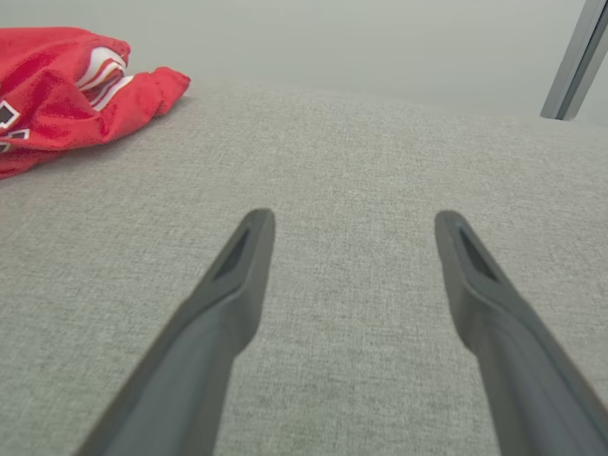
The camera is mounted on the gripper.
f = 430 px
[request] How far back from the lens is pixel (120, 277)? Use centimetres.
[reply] 20.9 centimetres
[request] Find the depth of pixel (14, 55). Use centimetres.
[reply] 27.3 centimetres
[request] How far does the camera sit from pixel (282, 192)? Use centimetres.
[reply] 25.4 centimetres
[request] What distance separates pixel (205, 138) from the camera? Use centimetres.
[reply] 30.5 centimetres
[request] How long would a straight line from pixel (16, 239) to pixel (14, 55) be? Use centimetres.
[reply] 12.5 centimetres
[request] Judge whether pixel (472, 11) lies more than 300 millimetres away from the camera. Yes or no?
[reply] yes
